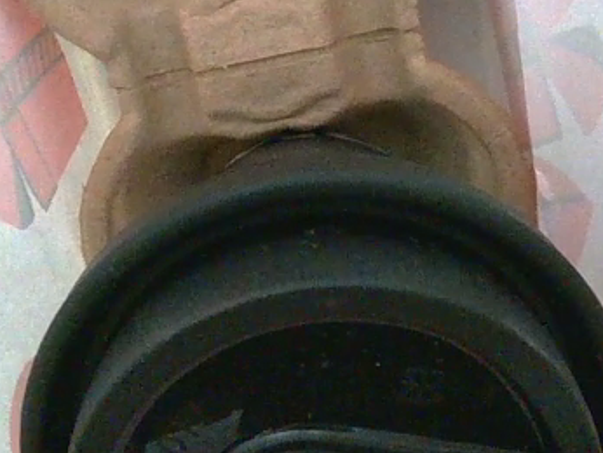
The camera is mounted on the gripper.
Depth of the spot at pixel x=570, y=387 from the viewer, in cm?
About 7.8 cm

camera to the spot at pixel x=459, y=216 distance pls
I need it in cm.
About 8.4 cm

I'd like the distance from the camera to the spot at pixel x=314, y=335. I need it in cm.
About 7.8 cm

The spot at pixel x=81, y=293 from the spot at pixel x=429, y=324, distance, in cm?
About 4.5 cm

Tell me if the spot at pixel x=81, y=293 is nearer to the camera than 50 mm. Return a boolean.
False

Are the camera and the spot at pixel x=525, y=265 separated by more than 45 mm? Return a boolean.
True

